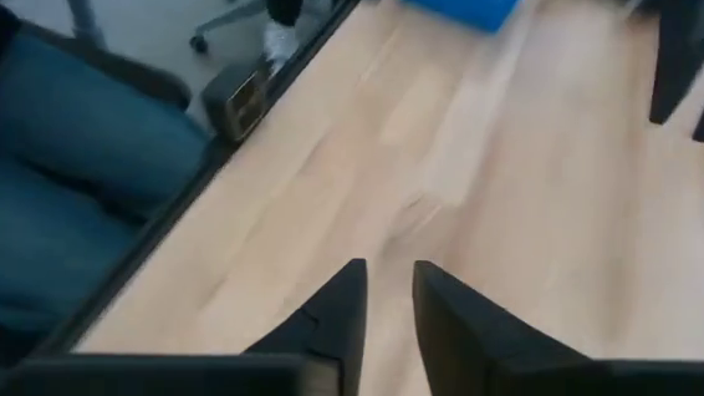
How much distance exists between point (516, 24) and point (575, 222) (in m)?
0.267

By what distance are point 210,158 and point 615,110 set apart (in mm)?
396

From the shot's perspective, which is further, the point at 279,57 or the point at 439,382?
the point at 279,57

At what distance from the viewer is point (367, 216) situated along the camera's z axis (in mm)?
321

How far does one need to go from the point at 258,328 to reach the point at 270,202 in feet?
0.324

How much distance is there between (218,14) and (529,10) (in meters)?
1.270

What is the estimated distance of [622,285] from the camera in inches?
11.89

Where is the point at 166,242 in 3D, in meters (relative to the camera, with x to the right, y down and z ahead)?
(-0.137, 0.033, 0.299)

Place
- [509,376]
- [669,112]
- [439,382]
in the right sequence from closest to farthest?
[509,376] → [439,382] → [669,112]

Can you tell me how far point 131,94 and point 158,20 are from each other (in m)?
1.051

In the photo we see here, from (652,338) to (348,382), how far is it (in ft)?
1.036

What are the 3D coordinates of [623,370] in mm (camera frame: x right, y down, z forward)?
(24, 15, 35)

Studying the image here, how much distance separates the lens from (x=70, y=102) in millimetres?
530

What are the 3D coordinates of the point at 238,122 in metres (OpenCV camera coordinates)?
(-0.091, -0.060, 0.327)

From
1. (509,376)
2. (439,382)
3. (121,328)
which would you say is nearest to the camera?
(509,376)

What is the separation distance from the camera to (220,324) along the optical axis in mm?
270

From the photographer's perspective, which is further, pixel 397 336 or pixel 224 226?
pixel 224 226

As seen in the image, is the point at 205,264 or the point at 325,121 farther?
the point at 325,121

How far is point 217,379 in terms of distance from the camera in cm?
3.4

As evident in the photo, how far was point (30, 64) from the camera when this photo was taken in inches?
21.19

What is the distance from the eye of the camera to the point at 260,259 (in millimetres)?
296

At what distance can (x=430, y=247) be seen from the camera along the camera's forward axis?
1.016ft

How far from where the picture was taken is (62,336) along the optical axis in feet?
0.851
